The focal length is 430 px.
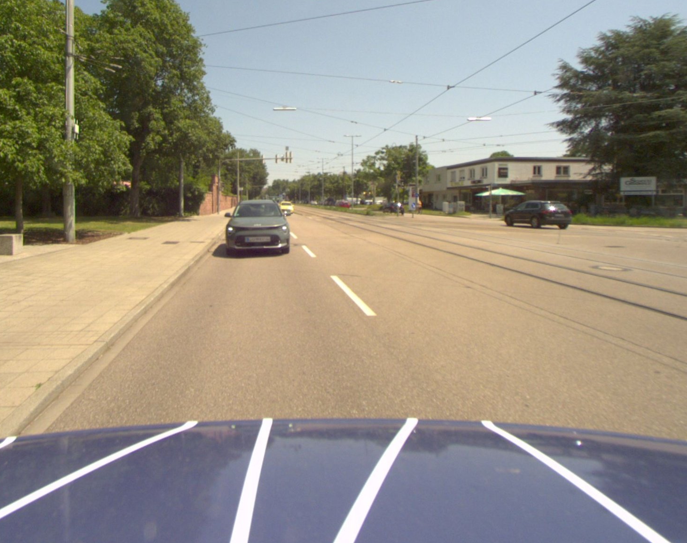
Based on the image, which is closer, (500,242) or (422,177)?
(500,242)

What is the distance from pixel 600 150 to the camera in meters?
48.4

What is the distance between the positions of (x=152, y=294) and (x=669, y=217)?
42567 mm

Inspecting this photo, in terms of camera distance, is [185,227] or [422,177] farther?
[422,177]

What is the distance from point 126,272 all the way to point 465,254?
936 centimetres

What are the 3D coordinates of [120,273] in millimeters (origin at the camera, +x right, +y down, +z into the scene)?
(-4861, 95, 8627)

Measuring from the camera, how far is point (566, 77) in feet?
143

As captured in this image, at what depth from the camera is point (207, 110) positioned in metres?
24.5

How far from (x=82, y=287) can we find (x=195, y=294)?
2104 mm

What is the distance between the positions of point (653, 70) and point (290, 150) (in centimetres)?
3161

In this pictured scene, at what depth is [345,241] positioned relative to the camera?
15.7 m

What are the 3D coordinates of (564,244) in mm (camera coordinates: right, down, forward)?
(7544, -1081, 16859)

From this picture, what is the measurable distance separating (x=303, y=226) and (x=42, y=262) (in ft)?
48.1

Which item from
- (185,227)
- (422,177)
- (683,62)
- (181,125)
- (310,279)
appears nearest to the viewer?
(310,279)

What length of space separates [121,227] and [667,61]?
44211 millimetres

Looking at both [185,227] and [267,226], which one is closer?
[267,226]

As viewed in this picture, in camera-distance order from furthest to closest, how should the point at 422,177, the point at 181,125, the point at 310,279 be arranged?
the point at 422,177, the point at 181,125, the point at 310,279

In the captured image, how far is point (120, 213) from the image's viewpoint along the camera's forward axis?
3003 cm

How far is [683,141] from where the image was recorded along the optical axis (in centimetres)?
3981

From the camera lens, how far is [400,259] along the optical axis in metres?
11.8

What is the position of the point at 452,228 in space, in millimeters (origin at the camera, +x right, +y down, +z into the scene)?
(5412, -2377, 23859)

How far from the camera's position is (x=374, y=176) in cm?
7980

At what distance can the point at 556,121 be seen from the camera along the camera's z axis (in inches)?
1841
